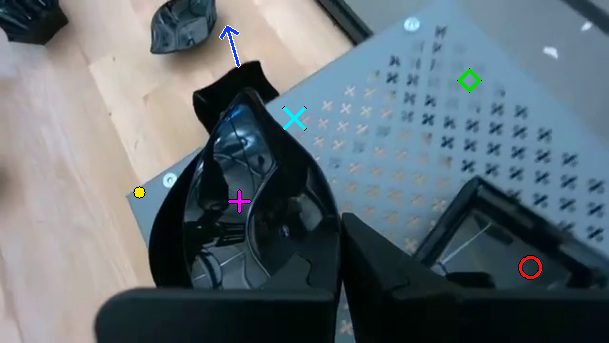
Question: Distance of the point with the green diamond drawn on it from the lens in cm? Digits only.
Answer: 16.8

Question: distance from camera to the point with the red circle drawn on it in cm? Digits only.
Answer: 12.7

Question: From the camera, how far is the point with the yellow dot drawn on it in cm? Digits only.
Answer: 18.6

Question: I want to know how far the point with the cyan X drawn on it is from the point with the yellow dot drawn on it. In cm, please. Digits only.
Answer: 10.4

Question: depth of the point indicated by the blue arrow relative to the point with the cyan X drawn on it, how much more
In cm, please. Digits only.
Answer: 22.0

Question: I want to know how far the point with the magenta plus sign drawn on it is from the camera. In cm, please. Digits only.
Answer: 12.2

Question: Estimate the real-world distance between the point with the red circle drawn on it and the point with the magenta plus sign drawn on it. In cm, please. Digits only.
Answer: 12.3

